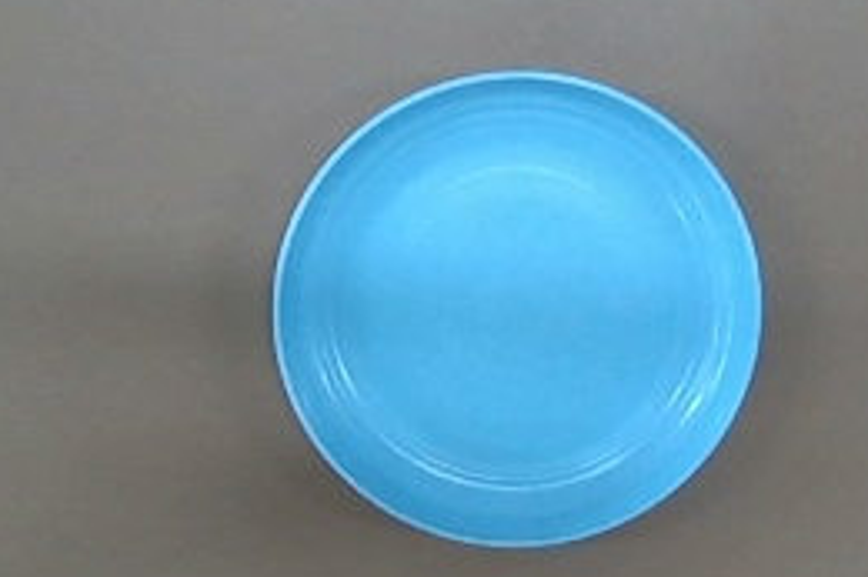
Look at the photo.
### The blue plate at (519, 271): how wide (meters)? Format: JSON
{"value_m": 0.196}

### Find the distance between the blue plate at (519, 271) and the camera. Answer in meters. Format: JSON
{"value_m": 0.539}

